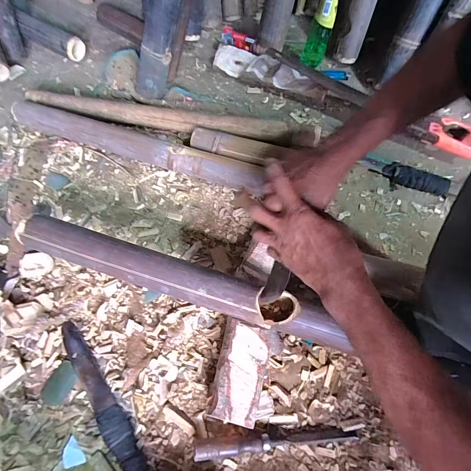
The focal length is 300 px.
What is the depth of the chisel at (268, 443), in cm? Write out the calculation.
Edge pixels: (193, 452), (363, 426)
Actual size ≈ 25.2 cm
Apparent size = √((363 − 193)² + (452 − 426)²) = 172 px
Distance = focal length × actual size / apparent size = 300 × 25.2 / 172 = 44.0 cm
